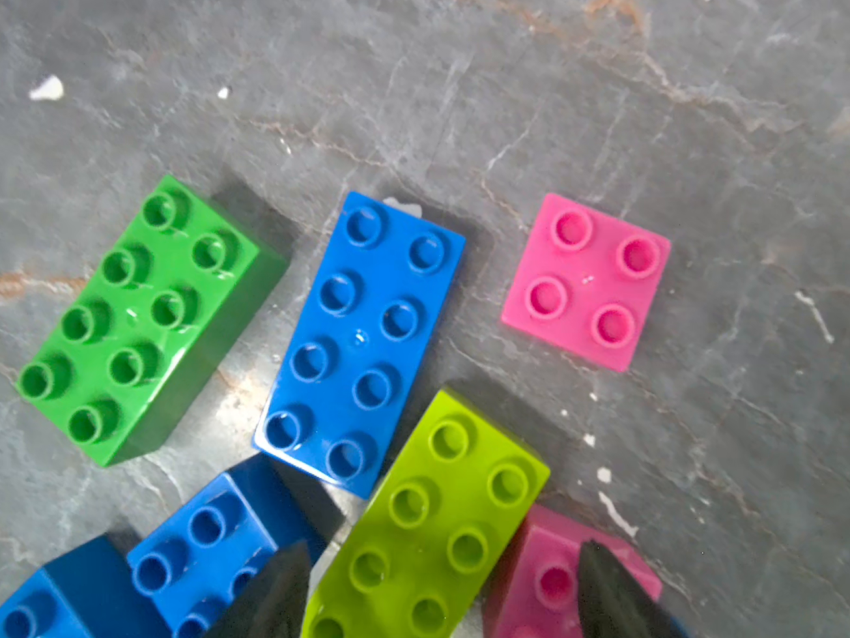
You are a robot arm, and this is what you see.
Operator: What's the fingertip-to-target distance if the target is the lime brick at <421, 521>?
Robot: 11 millimetres.
